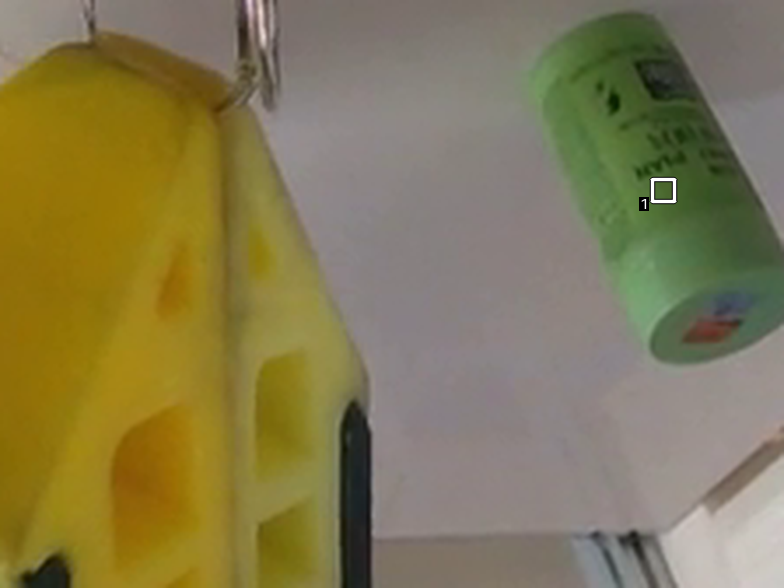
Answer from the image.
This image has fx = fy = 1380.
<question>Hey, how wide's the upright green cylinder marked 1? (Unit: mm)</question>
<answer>48 mm</answer>
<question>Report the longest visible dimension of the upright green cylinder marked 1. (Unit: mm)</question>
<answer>116 mm</answer>
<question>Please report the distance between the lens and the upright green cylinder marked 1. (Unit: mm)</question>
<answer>410 mm</answer>
